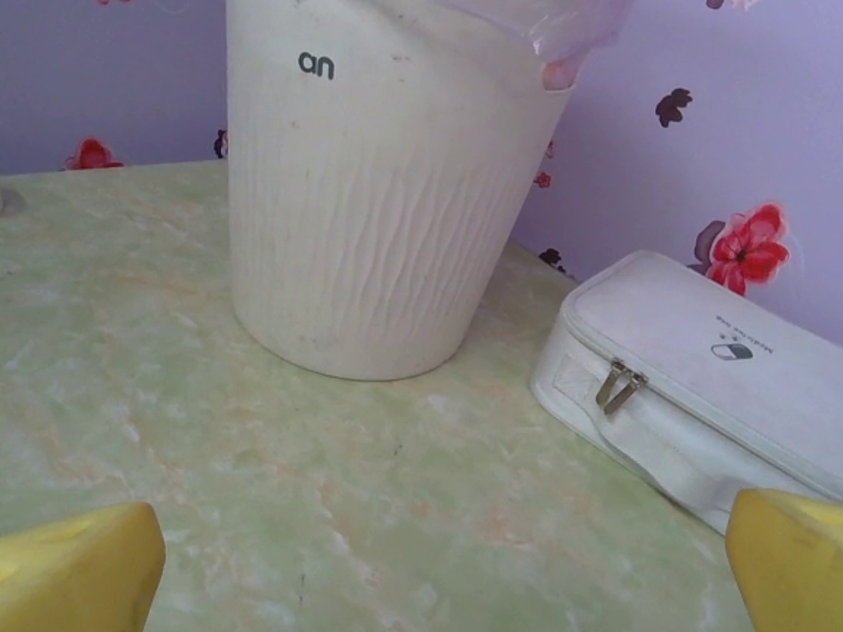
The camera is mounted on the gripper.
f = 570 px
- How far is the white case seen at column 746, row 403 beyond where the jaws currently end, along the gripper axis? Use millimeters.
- 264 mm
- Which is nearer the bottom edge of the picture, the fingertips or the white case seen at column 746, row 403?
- the fingertips
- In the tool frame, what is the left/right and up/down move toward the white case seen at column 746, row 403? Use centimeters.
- 22.1 cm to the right, then 16.0 cm down
